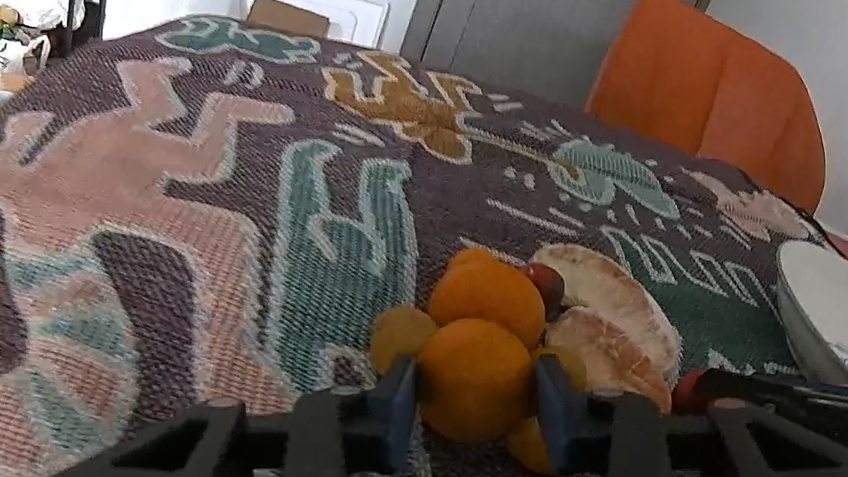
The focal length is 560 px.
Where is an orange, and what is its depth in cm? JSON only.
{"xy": [475, 368], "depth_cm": 13.9}
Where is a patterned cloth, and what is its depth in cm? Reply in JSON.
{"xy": [195, 212], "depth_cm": 21.7}
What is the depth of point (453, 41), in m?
1.654
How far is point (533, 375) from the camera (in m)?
0.142
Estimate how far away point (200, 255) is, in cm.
19.9
